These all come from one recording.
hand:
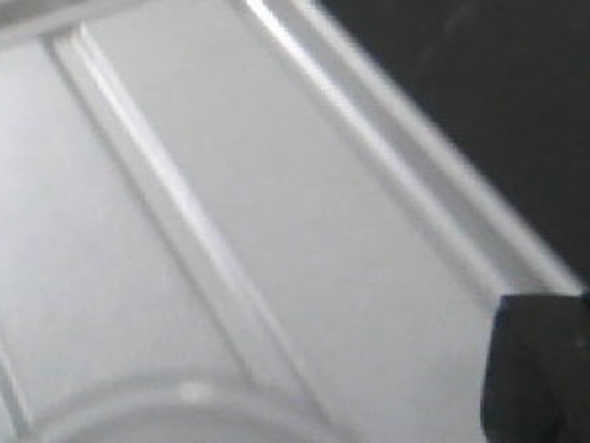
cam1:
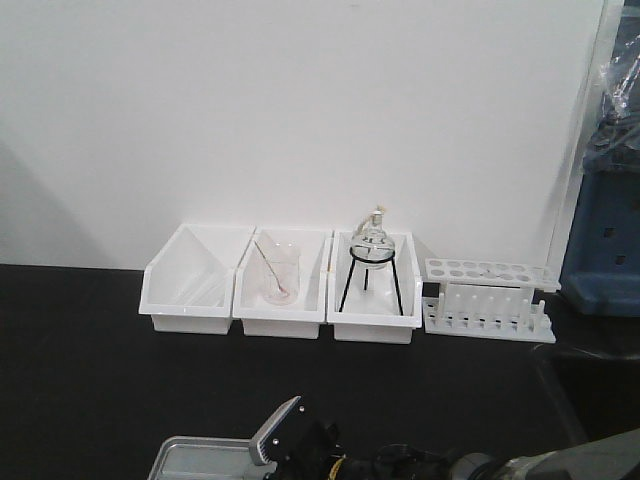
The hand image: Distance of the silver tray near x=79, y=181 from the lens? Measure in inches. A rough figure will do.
about 7 in
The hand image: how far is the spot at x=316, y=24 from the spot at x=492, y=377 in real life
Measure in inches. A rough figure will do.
about 4 in
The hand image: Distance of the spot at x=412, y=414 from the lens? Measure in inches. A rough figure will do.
about 6 in
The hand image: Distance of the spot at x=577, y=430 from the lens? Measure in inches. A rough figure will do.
about 4 in
